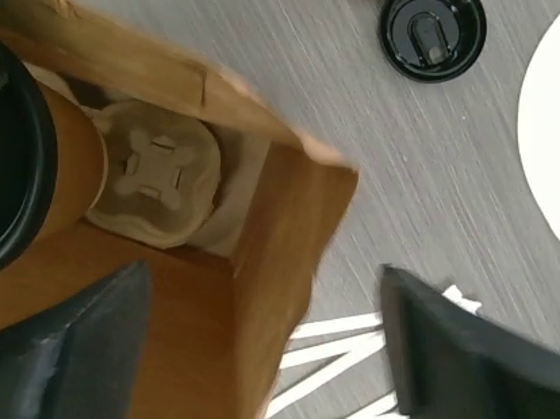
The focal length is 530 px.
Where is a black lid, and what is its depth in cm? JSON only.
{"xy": [432, 23], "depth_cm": 44.8}
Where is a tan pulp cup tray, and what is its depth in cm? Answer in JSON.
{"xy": [156, 200], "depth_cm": 44.0}
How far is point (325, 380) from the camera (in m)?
0.490
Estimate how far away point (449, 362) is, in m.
0.091
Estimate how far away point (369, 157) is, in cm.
46.7
